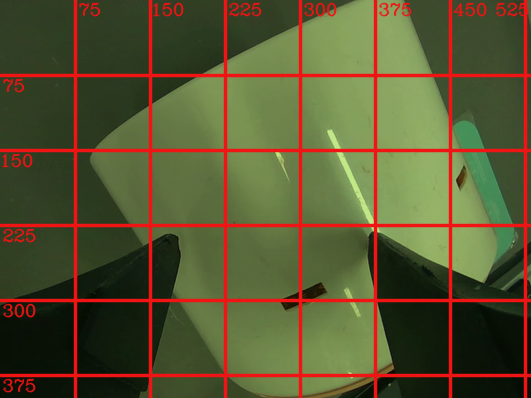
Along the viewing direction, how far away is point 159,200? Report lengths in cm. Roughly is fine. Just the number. 16
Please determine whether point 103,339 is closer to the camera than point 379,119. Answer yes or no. Yes.
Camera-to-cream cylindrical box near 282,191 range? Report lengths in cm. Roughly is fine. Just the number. 14
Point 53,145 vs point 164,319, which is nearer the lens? point 164,319
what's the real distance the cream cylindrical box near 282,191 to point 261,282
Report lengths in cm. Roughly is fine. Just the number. 5
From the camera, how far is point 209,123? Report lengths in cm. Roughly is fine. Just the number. 14
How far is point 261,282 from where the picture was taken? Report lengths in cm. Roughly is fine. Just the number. 16
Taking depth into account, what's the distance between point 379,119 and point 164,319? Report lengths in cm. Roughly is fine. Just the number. 13
